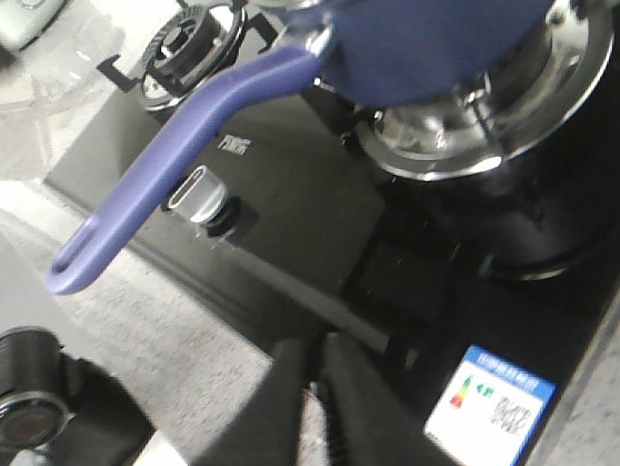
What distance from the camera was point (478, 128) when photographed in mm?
337

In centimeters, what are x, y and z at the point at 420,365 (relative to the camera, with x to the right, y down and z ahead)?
(6.0, 7.1, 29.4)

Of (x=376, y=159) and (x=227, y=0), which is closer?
(x=376, y=159)

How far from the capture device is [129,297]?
19.54 inches

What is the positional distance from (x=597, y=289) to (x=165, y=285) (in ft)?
1.110

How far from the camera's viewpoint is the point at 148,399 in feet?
1.336

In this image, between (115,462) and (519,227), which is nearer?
(519,227)

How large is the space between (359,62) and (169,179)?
120 mm

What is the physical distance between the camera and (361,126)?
0.407 meters

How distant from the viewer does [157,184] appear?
0.259 metres

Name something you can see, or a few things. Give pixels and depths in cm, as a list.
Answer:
- long blue handle (182,152): 26.1 cm
- knob (198,196): 45.5 cm
- pot (437,30): 26.5 cm

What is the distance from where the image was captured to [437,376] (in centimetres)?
28.5

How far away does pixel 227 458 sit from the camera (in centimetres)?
7.5

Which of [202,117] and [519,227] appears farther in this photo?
[519,227]

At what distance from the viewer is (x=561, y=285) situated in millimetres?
274

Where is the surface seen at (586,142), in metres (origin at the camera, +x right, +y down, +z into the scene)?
(0.157, -0.051, 0.308)

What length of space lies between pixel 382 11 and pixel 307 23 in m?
0.044

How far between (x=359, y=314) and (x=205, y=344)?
0.131 metres
